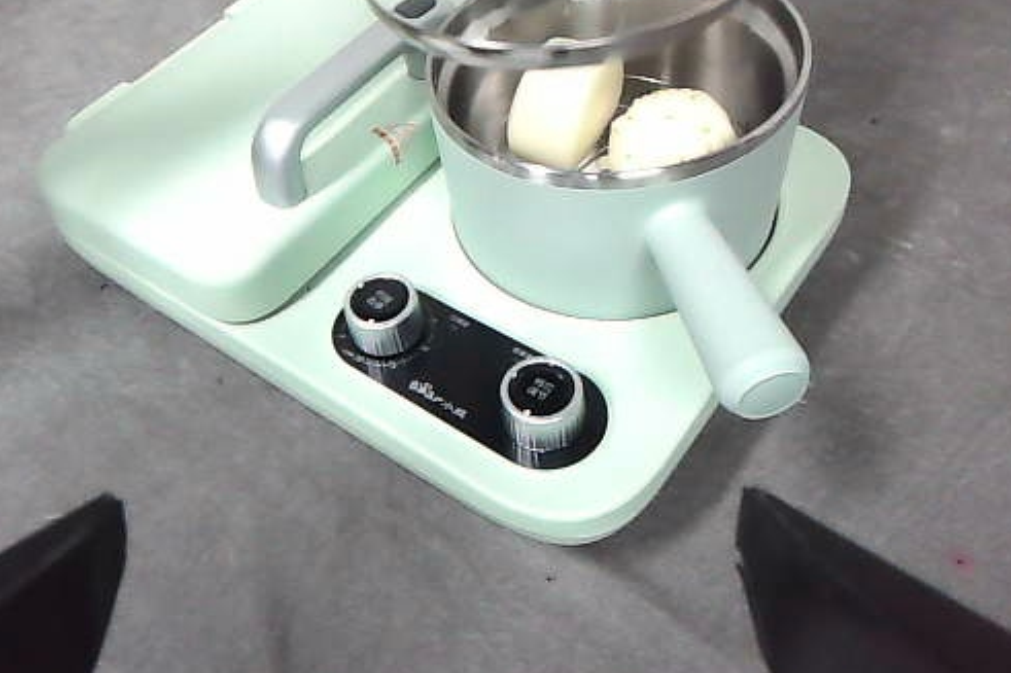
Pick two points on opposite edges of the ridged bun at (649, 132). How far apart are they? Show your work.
Real span ~ 4.9 cm
Endpoints: (608, 146), (724, 109)
Span in the image = sqrt((724 - 608)**2 + (146 - 109)**2) = 122 px
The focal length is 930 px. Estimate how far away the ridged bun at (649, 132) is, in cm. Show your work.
Distance = focal length * real span / span in the image = 930 * 4.9 / 122 = 37.4 cm
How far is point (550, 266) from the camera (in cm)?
38.8
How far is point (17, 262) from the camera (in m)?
0.561
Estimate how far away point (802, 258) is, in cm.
41.5
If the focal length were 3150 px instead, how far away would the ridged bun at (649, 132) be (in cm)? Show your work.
Distance = focal length * real span / span in the image = 3150 * 4.9 / 122 = 126.5 cm
